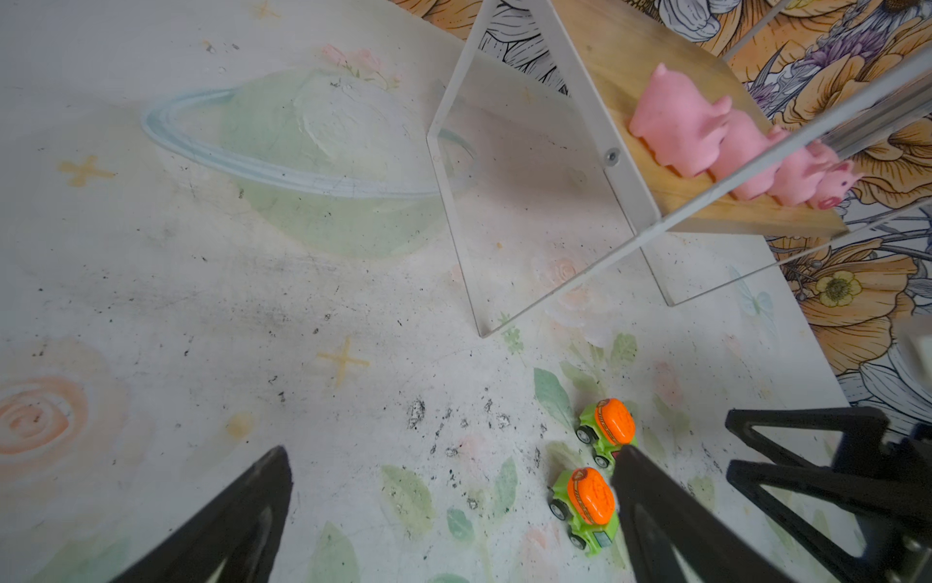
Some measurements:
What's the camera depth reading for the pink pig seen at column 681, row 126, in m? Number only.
0.146
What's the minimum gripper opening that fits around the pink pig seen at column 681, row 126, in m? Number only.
0.039
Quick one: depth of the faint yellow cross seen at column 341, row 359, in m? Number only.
0.217
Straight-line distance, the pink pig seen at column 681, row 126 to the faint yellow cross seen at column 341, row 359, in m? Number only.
0.221
